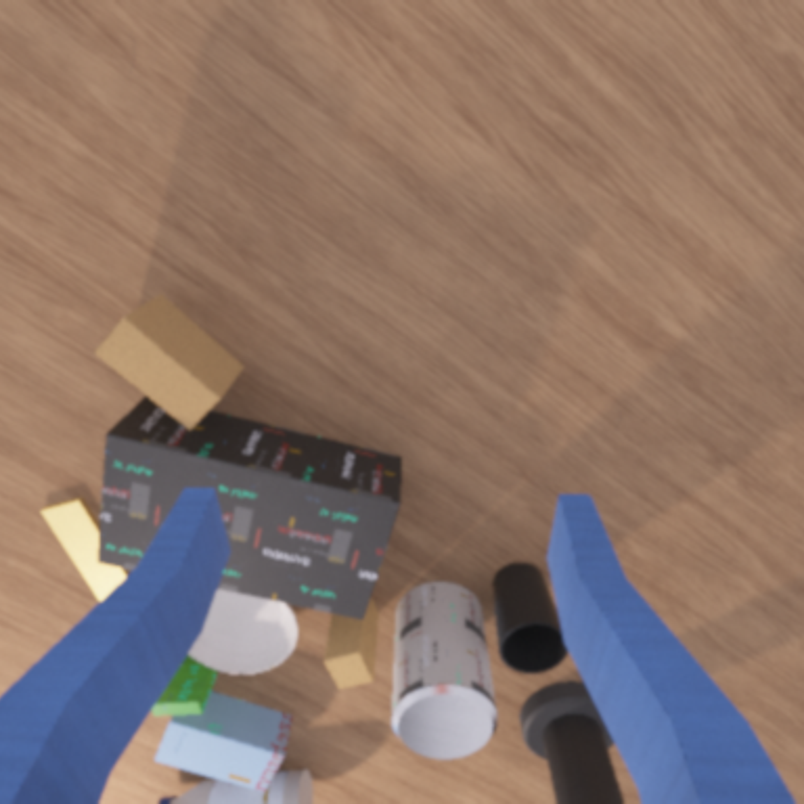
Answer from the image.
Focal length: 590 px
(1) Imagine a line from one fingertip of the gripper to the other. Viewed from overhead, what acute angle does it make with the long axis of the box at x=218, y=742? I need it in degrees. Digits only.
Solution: 24
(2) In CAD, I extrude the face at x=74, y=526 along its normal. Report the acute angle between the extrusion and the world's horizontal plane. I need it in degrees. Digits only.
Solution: 90
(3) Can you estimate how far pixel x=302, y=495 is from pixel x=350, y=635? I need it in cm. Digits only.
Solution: 13.8
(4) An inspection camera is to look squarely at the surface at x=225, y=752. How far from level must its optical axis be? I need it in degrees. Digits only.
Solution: 90
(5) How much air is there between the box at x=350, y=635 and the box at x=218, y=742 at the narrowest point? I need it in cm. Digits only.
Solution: 13.4
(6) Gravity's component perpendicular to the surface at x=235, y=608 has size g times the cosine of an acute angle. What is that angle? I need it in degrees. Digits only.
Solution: 0
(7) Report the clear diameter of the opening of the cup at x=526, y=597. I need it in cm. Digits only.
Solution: 4.8
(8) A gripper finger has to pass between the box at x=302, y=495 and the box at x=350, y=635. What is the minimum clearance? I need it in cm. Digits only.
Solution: 2.4
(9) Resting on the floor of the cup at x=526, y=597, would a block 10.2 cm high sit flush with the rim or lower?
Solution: no
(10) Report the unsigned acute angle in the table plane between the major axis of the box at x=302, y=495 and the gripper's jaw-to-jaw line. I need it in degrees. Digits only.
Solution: 15
